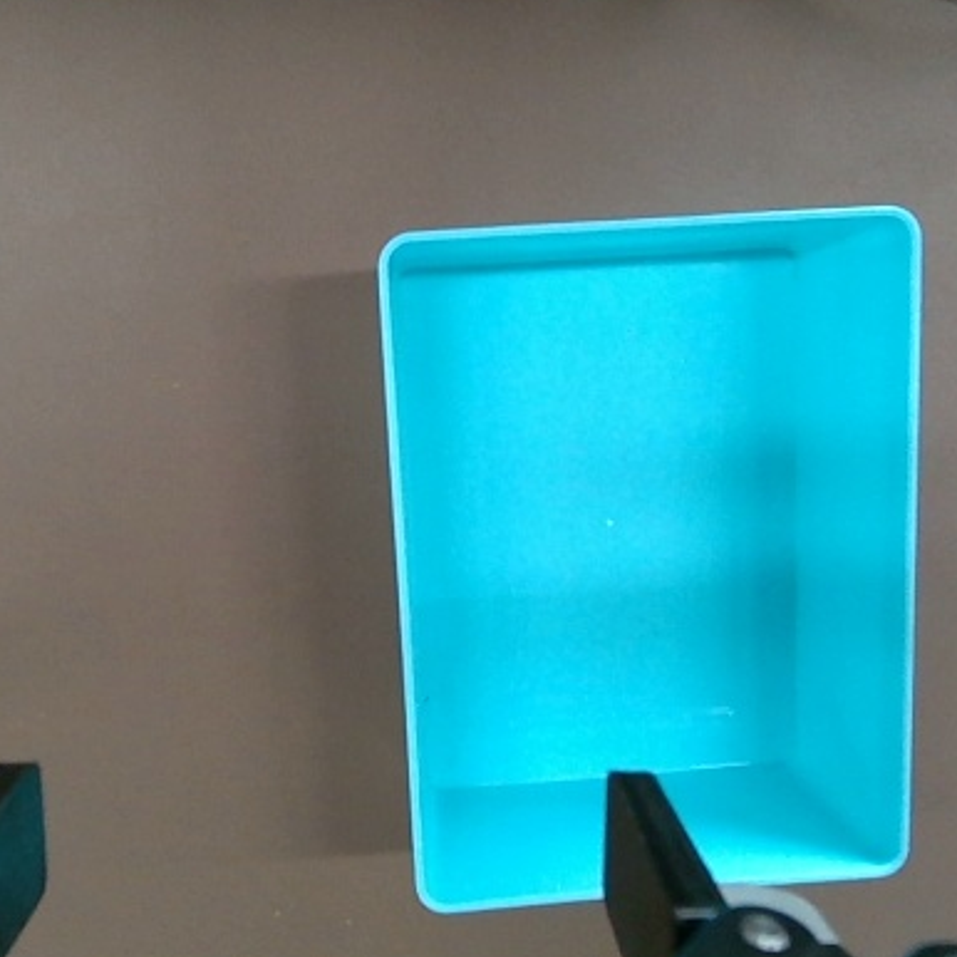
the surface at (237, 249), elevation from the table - 0 in
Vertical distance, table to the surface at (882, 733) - 3 in
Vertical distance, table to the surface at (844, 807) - 2 in
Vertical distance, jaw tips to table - 15 in
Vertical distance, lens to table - 21 in
